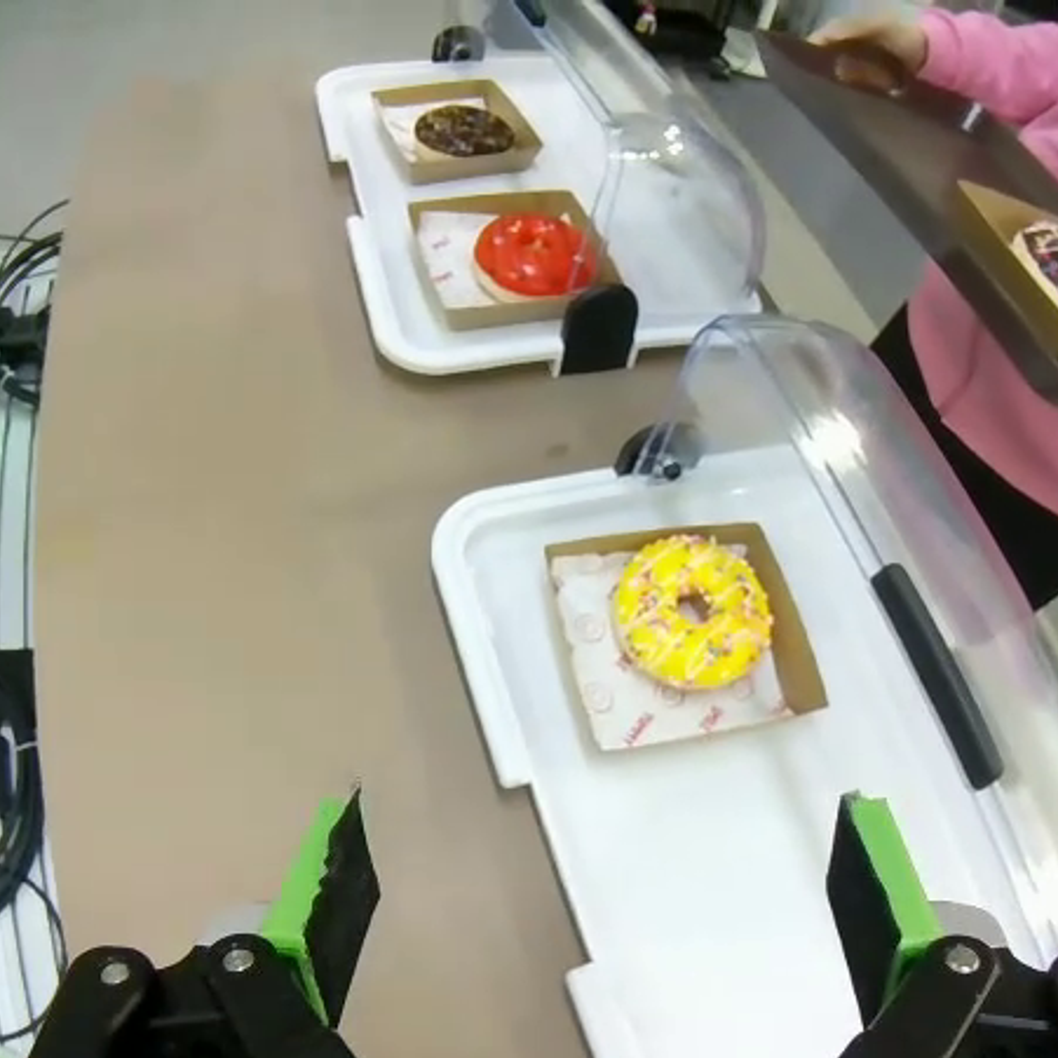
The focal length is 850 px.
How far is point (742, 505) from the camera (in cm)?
56.1
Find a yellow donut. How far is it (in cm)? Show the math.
Position in the image: (714, 650)
Opposite edges: (613, 612), (768, 612)
Span in the image = 768 - 613 = 155 px
Physical span ≈ 9.3 cm
Distance = focal length * physical span / span in the image = 850 * 9.3 / 155 = 51.0 cm
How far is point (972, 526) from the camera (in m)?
0.371
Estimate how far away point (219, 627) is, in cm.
46.6
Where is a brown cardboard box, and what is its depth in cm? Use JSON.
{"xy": [991, 216], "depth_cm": 44.8}
